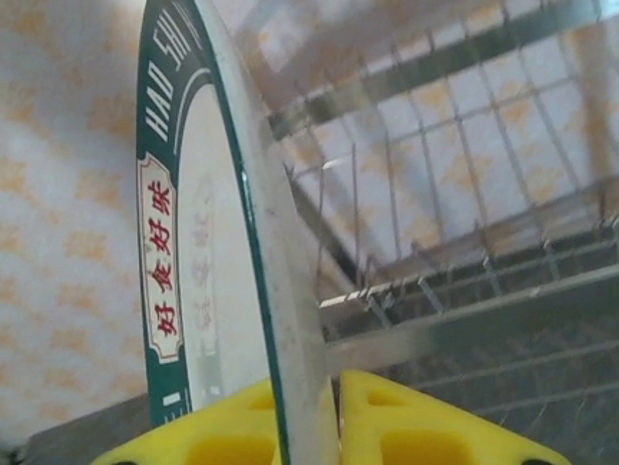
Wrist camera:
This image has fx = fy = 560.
Operator: Between point <409, 365> and point <460, 419>, which is at greater depth?
(a) point <409, 365> (b) point <460, 419>
Robot: (a)
Operator: What is the depth value of point <476, 193>?
(a) 1.093 metres (b) 1.860 metres (c) 0.642 metres
Robot: (c)
Operator: Is point <545, 7> more in the foreground than point <175, 125>?
(a) No (b) Yes
Robot: (a)
Operator: If I drew a straight line from point <476, 193> to point <460, 419>, how long would it be?
(a) 3.768 metres (b) 2.040 metres (c) 0.598 metres (d) 1.105 metres
Robot: (c)
Operator: Looking at this photo, what's the depth of point <132, 296>?
(a) 1.147 metres (b) 1.806 metres (c) 0.728 metres
Robot: (c)
Operator: I'd like the distance from the camera to point <85, 114>.
(a) 2.523 metres (b) 1.163 metres (c) 0.536 metres (d) 5.475 metres
Robot: (c)
